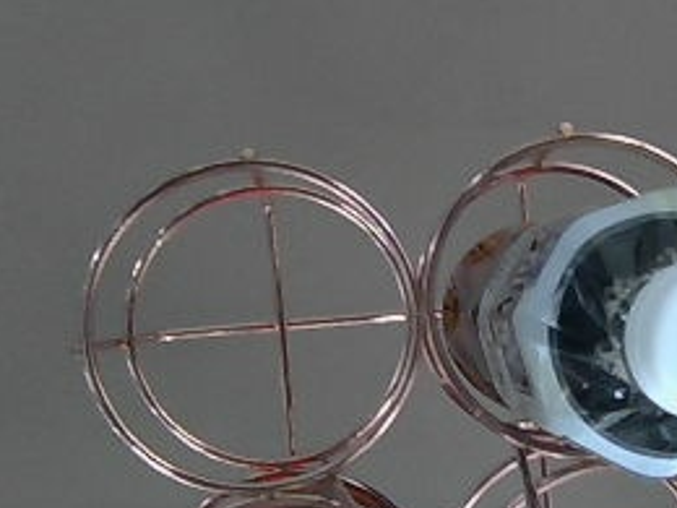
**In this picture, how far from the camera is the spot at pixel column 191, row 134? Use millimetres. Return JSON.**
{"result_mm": 555}

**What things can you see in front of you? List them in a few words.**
Copper-coloured wire rack, clear bottle-like object, grey surface

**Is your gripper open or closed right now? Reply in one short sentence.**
I can't tell, because my gripper's fingers aren't clearly visible in this view.

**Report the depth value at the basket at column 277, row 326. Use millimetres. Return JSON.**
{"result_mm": 541}

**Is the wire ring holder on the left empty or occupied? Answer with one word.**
Empty

